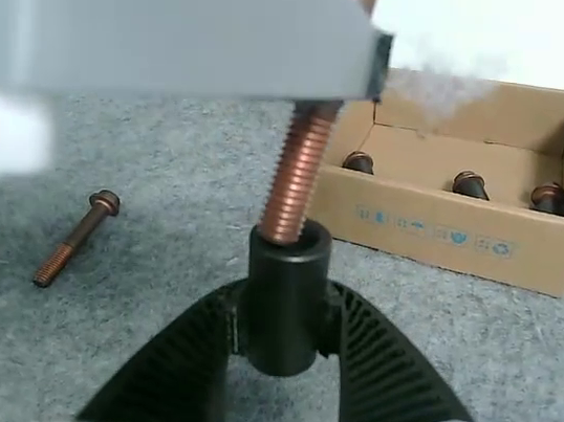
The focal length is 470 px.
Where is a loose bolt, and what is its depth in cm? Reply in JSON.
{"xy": [74, 238], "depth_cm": 29.2}
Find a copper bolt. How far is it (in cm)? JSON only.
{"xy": [299, 168], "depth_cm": 10.2}
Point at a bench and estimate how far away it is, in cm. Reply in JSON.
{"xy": [122, 148], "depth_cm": 38.6}
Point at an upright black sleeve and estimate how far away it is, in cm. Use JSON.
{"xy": [289, 285], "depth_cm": 10.5}
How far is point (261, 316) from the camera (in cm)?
11.0
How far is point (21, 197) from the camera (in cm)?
33.3
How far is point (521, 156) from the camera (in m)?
0.362
